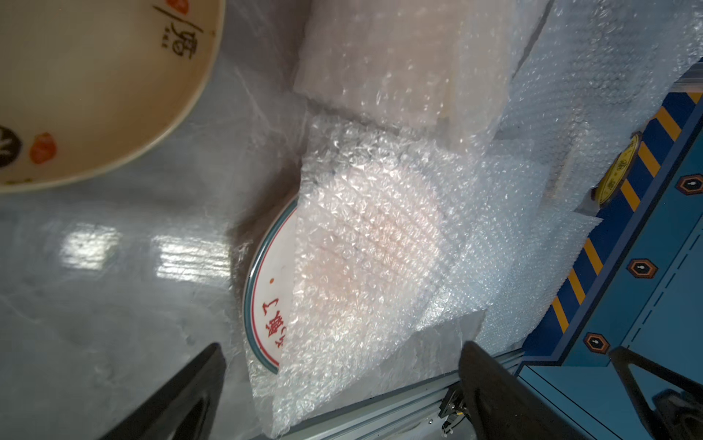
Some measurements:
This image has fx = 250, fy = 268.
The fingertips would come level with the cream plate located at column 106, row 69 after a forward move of 4.5 centimetres.
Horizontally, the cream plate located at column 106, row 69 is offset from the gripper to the left.
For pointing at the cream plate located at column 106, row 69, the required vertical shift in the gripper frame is up.
